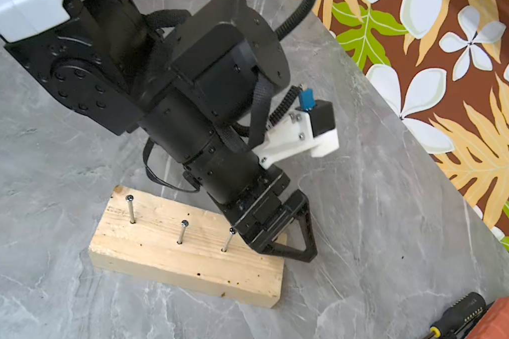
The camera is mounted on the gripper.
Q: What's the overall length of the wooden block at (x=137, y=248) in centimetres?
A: 20.0
